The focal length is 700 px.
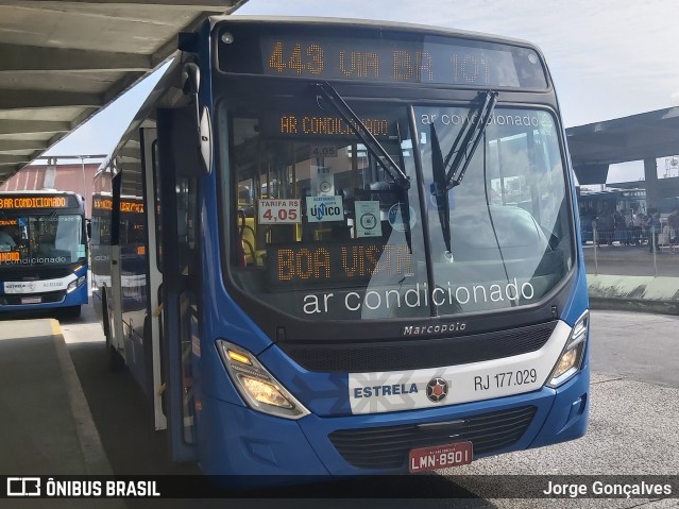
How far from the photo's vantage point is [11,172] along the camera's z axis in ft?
93.1

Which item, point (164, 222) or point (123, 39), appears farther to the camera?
point (123, 39)

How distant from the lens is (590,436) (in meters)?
5.82

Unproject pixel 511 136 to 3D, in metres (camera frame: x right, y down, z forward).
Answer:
(1.10, -0.75, 4.43)

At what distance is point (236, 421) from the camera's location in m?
3.77

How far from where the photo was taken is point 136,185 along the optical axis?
6.05 meters

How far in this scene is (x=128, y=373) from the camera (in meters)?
9.42

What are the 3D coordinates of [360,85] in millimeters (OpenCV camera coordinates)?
(125, -997, 4109)

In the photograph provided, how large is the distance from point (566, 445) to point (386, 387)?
8.36 feet

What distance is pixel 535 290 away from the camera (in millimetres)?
4302

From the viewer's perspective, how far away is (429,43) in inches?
172

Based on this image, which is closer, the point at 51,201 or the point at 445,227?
the point at 445,227

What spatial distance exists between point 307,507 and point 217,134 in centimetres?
248

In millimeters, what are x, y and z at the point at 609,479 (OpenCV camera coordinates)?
(1858, 1551, 4794)

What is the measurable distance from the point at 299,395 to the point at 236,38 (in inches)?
80.4

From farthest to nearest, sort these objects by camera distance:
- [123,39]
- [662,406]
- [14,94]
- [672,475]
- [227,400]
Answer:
1. [14,94]
2. [123,39]
3. [662,406]
4. [672,475]
5. [227,400]

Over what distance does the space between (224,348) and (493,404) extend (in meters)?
1.58

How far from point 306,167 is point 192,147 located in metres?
0.66

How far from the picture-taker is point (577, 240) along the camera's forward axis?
15.0 ft

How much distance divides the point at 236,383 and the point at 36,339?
30.0 feet

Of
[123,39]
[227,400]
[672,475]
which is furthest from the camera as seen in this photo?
[123,39]

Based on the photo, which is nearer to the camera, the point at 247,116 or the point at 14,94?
the point at 247,116

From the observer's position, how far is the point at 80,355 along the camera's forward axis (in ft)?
36.6
